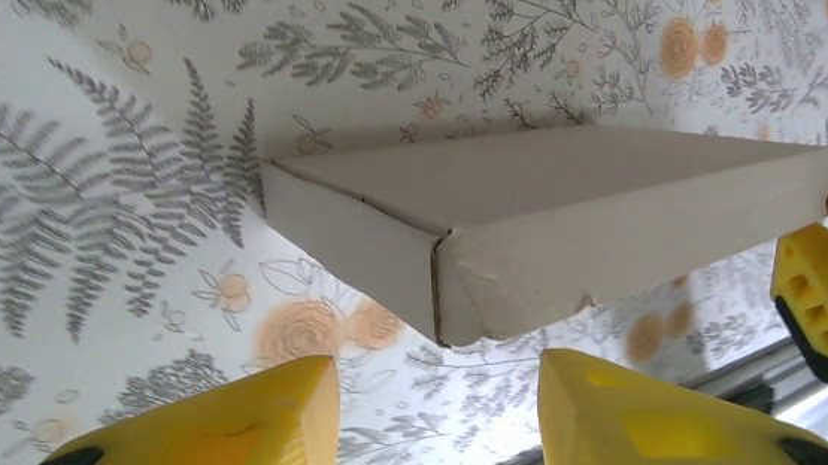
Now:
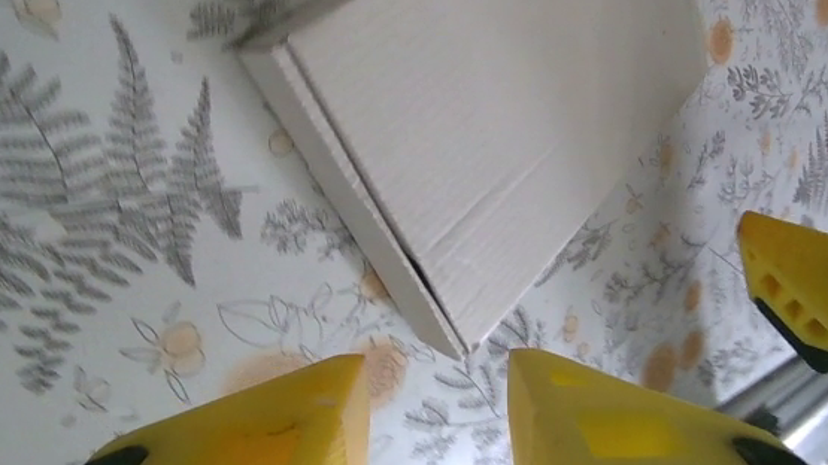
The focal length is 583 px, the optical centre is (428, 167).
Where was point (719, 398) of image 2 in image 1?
[710, 366]
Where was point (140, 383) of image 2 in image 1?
[205, 315]
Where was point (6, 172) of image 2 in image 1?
[118, 167]
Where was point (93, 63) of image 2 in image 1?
[173, 91]
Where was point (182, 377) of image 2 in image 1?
[234, 313]
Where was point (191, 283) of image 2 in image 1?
[241, 246]
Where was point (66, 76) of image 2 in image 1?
[155, 101]
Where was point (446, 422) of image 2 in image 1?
[442, 364]
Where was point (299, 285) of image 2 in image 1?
hidden
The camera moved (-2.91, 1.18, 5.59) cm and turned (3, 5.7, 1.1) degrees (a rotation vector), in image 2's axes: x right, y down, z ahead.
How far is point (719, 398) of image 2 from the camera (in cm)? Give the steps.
In image 1: (710, 366)
Lens distortion: small
With the camera's turn undone = (710, 366) rotated by (-3, -5.7, -1.1) degrees = (650, 387)
Disparity in x = 650 − 719 = -69 px
Pixels from centre = 650 − 428 = 222 px
Depth = (focal length × move right − pixels from centre × move ahead) ÷ disparity = (583 × (-2.91) − 222 × 5.59) ÷ (-69) = (-1696.53 − 1240.98) ÷ (-69) = -2937.51 ÷ (-69) = 42.6 cm
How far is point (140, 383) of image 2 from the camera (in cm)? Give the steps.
In image 1: (205, 315)
Lens distortion: small
With the camera's turn undone = (205, 315) rotated by (-3, -5.7, -1.1) degrees = (135, 361)
Disparity in y = 361 − 383 = -22 px
Pixels from centre = 361 − 167 = 194 px
Depth = (focal length × move down − pixels from centre × move ahead) ÷ disparity = (583 × 1.18 − 194 × 5.59) ÷ (-22) = (687.94 − 1084.46) ÷ (-22) = -396.52 ÷ (-22) = 18.0 cm
